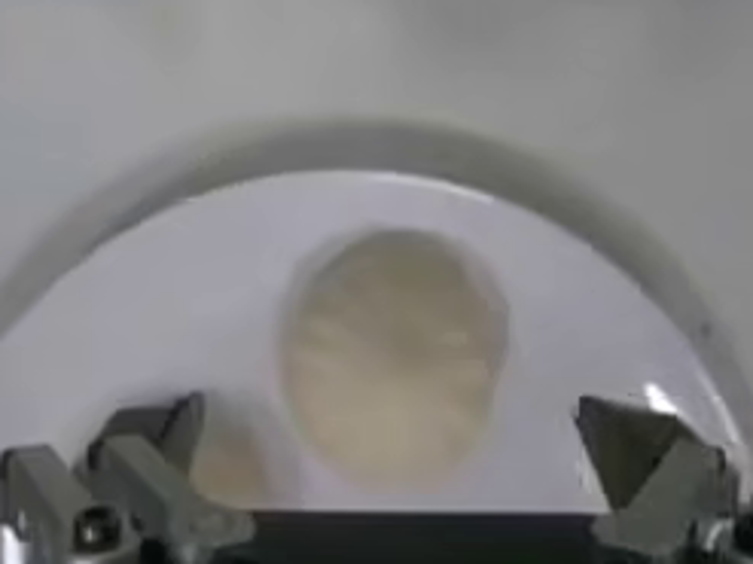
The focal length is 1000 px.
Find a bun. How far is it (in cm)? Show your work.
Location: (397, 352)
Edges: (358, 481), (420, 232)
Size in pixels = sqrt((420 - 358)^2 + (481 - 232)^2) = 257 px
Actual size: about 9.6 cm
Depth = focal length * actual size / size in pixels = 1000 * 9.6 / 257 = 37.4 cm
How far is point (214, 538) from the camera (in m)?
0.148
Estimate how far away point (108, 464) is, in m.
0.174
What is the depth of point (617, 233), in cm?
39.7
